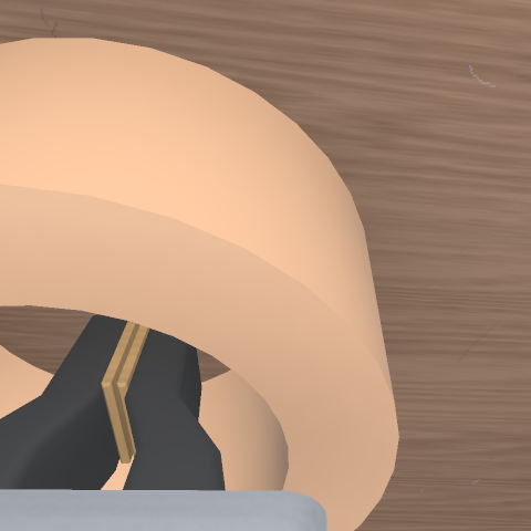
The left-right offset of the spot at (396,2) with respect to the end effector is 0.05m to the right.
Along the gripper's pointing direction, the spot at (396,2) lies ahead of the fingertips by 0.02m.
